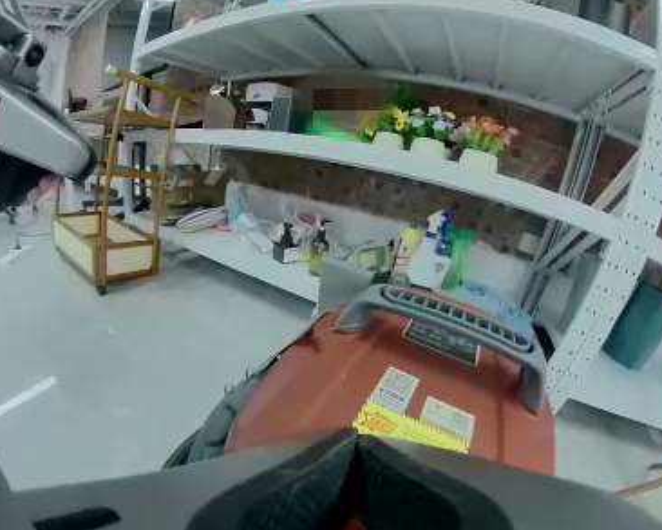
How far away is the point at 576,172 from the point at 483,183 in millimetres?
702

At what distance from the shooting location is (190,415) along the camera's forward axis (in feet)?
1.769

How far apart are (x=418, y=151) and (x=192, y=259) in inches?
44.37

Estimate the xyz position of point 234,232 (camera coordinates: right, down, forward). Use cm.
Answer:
(-42.6, -14.7, 119.9)

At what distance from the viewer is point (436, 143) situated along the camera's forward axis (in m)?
0.799

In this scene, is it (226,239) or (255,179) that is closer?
(226,239)

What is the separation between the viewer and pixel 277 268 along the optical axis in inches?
36.79

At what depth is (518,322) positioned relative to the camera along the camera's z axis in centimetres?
67.7

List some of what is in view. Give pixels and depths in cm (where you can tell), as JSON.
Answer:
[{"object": "grey handle", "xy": [449, 313]}, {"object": "yellow label", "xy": [415, 422], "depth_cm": 13.1}]

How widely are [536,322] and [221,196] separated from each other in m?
1.673

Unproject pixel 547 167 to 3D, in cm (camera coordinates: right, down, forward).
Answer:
(89.3, -44.3, 94.0)

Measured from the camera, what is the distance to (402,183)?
125.9 cm

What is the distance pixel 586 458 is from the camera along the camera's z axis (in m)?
0.458

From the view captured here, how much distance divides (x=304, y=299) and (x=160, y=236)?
0.729 m

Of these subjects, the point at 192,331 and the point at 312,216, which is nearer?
the point at 192,331

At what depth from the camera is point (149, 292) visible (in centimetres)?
99.5

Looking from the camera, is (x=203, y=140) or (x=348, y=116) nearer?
(x=203, y=140)

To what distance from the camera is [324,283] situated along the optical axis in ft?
1.438
